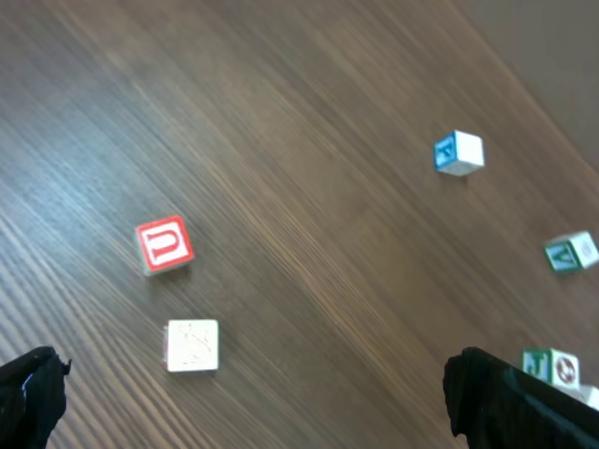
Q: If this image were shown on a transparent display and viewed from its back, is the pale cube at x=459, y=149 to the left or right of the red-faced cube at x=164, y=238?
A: left
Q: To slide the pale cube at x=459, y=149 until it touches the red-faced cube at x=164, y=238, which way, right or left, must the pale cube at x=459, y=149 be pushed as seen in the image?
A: left
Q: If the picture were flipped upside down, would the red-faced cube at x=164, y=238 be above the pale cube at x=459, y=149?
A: yes
